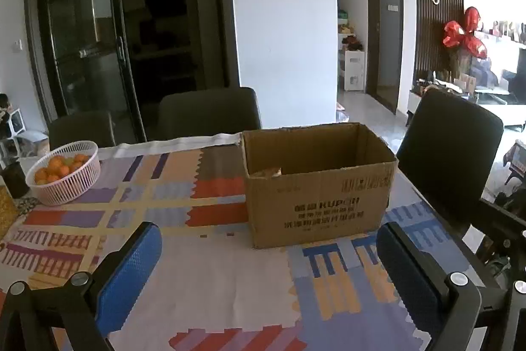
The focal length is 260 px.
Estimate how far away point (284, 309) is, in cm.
31.3
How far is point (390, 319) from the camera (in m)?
0.274
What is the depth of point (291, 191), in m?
0.357
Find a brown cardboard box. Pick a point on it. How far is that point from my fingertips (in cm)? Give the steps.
Where the fingertips would meet: pixel (268, 217), depth ≈ 13.1 cm
Brown cardboard box: pixel (332, 187), depth ≈ 36.0 cm
Forward = object depth − fingertip depth = 36.0 − 13.1 = 22.9 cm
Right of the fingertips ≈ 9.0 cm
Down from the fingertips ≈ 1.9 cm
Distance = √(forward² + right² + down²) = √(22.9² + 9.0² + 1.9²) = 24.7 cm
